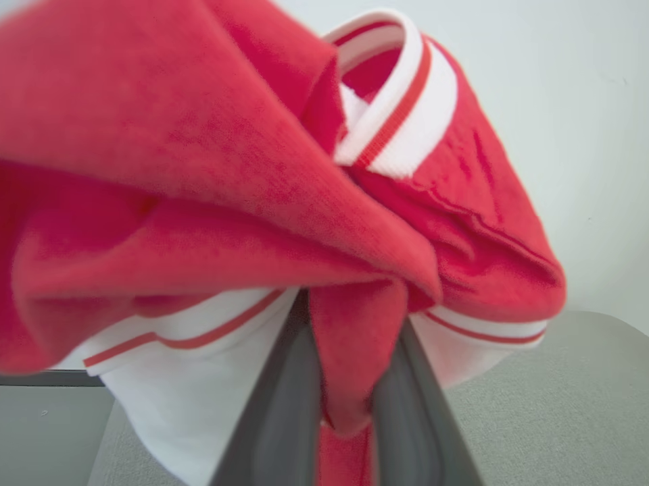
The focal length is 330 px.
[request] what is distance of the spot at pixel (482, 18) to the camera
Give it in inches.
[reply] Roughly 16.6 inches.
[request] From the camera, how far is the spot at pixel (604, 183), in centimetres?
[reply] Roughly 55.6 centimetres.
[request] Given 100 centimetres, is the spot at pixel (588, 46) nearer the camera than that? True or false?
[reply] True.
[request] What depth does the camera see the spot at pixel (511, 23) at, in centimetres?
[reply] Roughly 42.6 centimetres.
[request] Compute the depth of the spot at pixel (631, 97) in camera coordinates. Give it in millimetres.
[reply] Roughly 479 millimetres.
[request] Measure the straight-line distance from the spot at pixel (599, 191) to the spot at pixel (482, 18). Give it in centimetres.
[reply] Roughly 36.4 centimetres.
